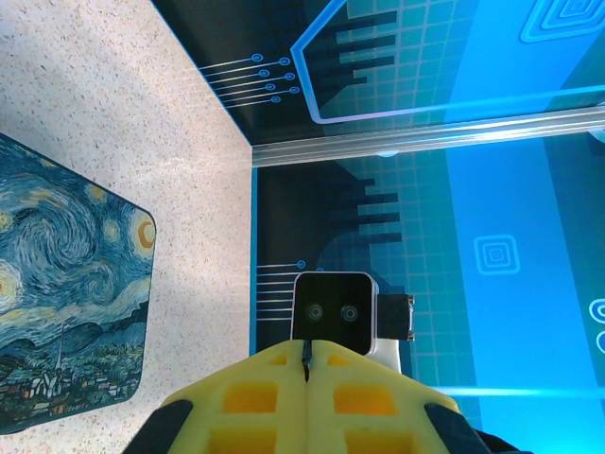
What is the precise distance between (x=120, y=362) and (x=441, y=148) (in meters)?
0.730

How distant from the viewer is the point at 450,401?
0.209 feet

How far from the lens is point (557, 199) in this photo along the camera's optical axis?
70.8 cm

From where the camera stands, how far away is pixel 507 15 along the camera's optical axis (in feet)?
1.659

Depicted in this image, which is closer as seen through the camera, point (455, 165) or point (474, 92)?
point (474, 92)

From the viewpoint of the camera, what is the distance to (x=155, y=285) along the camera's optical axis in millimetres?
403

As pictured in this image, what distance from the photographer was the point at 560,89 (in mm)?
662

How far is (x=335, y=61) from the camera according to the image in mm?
585

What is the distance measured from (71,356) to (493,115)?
79.9cm

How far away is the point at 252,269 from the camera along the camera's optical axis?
30.11 inches

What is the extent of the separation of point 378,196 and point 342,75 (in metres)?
0.270

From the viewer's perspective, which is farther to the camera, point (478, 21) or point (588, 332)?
point (588, 332)

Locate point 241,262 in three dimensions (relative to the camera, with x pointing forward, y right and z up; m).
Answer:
(0.679, -0.112, -0.066)

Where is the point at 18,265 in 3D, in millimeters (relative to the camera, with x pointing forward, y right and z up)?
(168, -131, -18)

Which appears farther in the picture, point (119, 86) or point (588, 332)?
point (588, 332)

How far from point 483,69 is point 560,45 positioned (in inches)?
4.23

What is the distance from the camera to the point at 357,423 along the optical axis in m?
0.058
